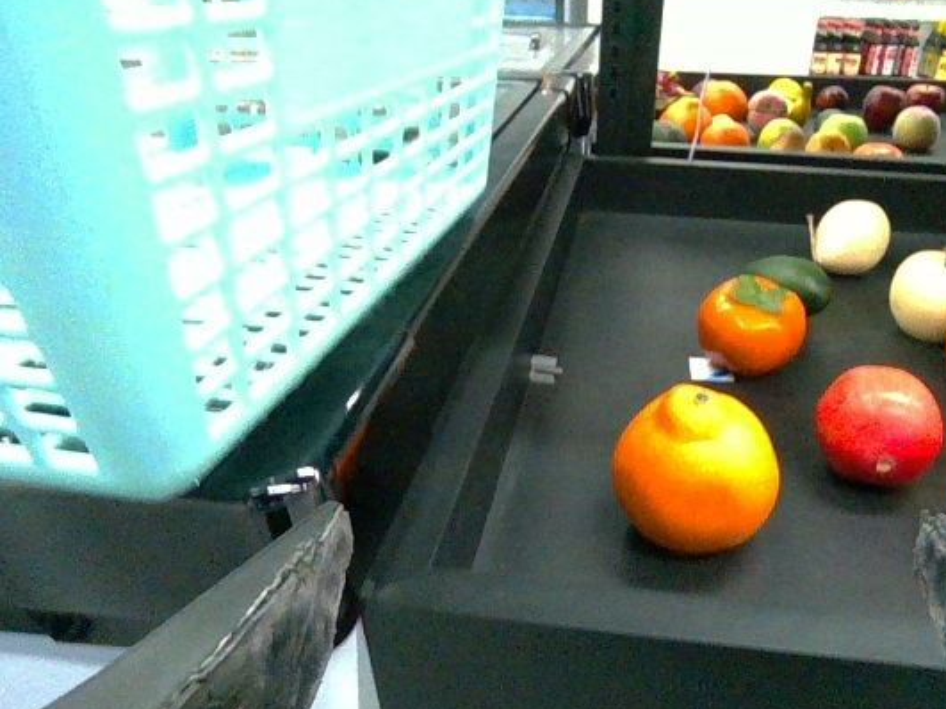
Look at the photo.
1. Looking at the picture, what's the actual width of the orange?
(A) 0.064 meters
(B) 0.096 meters
(B) 0.096 meters
